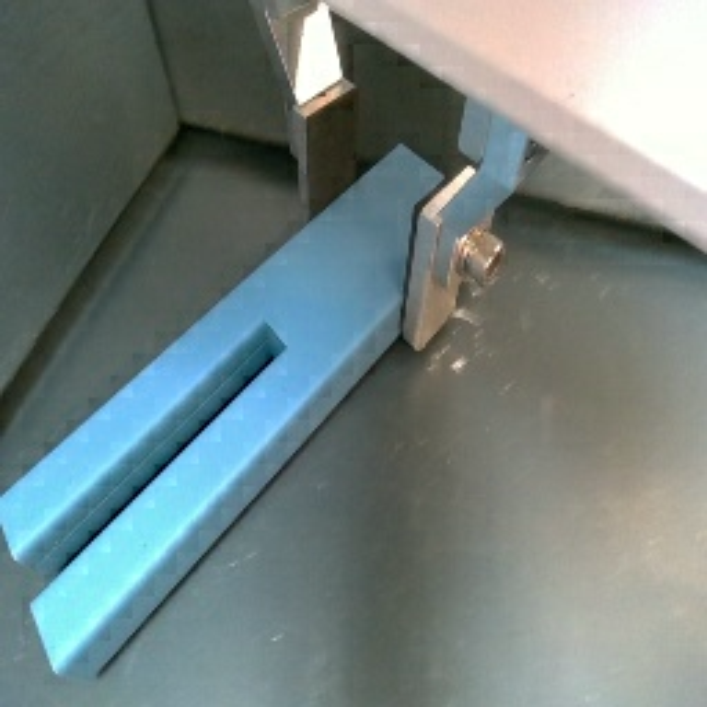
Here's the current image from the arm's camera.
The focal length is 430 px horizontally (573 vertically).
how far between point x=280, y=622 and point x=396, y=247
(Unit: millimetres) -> 96 mm
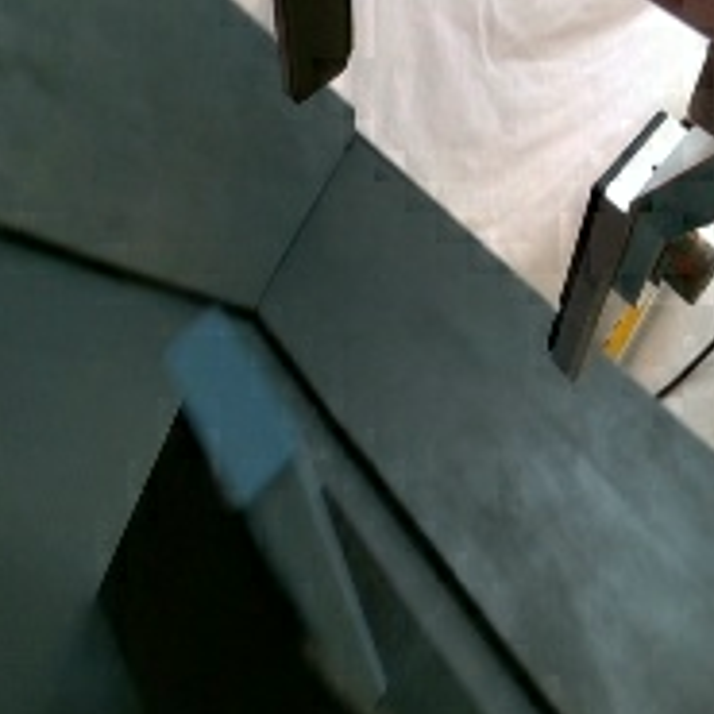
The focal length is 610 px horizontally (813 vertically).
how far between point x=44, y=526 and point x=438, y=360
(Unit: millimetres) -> 307 mm
